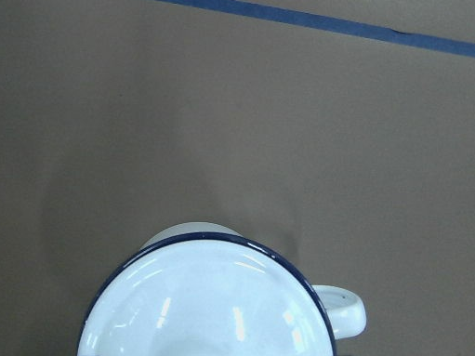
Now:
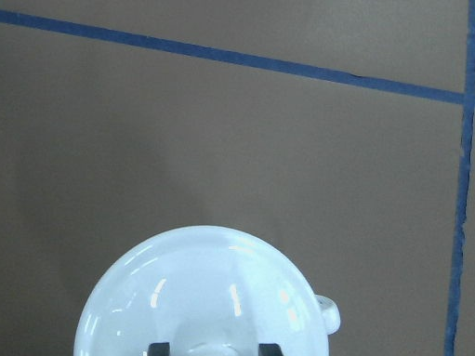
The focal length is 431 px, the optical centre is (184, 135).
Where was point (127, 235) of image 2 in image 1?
[127, 213]
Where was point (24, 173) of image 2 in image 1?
[12, 140]
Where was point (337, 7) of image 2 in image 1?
out of view
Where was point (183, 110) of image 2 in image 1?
[193, 71]
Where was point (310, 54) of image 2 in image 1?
[345, 6]
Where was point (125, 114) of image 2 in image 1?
[125, 75]
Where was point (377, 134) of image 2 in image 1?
[424, 101]
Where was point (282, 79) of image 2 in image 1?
[310, 36]
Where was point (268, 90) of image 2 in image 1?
[293, 49]
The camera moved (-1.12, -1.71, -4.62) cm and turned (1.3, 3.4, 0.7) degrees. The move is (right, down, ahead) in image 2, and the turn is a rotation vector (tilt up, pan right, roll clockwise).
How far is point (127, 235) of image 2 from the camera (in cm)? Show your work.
In image 1: (127, 213)
Lens distortion: small
Corrected for the turn = (127, 213) rotated by (-1.3, -3.4, -0.7) degrees = (101, 225)
Shift in x = 101 - 127 = -26 px
Pixels from centre = 101 - 184 = -83 px
Depth = (focal length * move right - pixels from centre * move ahead) / shift = (431 * (-1.12) - (-83) * (-4.62)) / (-26) = (-482.72 - 383.46) / (-26) = -866.18 / (-26) = 33.3 cm
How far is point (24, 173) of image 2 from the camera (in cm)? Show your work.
In image 1: (12, 140)
Lens distortion: small
Corrected for the turn = (12, 140) rotated by (-1.3, -3.4, -0.7) degrees = (-18, 152)
Shift in x = -18 - 24 = -42 px
Pixels from centre = -18 - 184 = -202 px
Depth = (focal length * move right - pixels from centre * move ahead) / shift = (431 * (-1.12) - (-202) * (-4.62)) / (-42) = (-482.72 - 933.24) / (-42) = -1415.96 / (-42) = 33.7 cm
